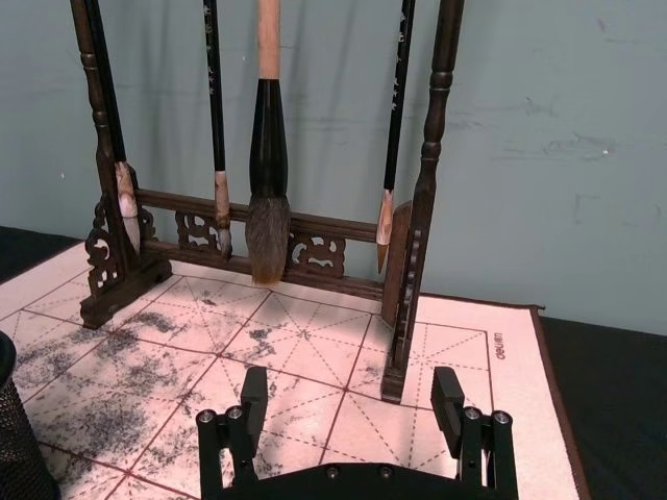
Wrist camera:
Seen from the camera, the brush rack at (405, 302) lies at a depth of 27.8 centimetres.
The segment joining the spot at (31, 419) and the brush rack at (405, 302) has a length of 25.3 centimetres.
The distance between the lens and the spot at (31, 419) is 25.8 centimetres.
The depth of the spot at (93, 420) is 25.9 centimetres.
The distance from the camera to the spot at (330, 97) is 36.9 centimetres.
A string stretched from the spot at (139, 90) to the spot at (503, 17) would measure 34.7 centimetres.
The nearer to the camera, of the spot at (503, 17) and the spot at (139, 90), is the spot at (503, 17).
